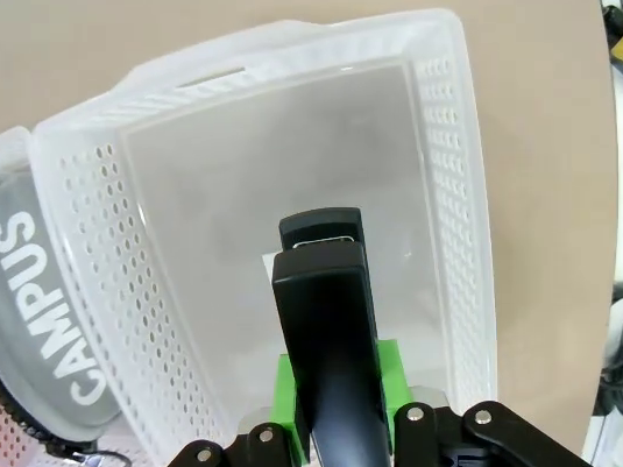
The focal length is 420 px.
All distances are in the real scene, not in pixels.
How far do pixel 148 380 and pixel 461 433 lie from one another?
0.207m

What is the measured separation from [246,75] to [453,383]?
254mm

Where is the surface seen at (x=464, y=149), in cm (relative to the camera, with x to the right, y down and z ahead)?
(6.9, -3.9, 18.1)

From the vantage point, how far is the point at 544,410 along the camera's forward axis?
0.984ft

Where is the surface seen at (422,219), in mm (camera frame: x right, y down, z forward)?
(69, -9, 257)

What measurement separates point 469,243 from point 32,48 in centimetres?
31.6

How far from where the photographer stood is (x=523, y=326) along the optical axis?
0.277m

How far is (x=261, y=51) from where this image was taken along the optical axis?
0.555ft

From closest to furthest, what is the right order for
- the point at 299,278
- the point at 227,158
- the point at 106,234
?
the point at 299,278 < the point at 106,234 < the point at 227,158

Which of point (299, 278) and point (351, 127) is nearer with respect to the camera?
point (299, 278)

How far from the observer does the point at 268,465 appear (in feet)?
0.295

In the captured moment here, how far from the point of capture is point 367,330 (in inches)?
4.62

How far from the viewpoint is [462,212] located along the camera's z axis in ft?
0.667

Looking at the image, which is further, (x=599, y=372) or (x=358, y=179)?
(x=599, y=372)

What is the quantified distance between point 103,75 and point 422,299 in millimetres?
260

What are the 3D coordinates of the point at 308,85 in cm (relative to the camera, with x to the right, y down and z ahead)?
(-0.3, -8.6, 23.7)

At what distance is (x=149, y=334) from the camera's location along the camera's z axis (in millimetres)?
254

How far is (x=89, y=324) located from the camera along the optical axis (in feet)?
0.703

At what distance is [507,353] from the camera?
0.285 m

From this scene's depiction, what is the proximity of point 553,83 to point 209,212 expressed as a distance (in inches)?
9.26

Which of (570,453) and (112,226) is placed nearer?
(570,453)

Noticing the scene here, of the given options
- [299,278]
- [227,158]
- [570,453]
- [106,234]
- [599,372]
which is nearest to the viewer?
[570,453]

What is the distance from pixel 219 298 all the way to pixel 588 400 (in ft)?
1.058
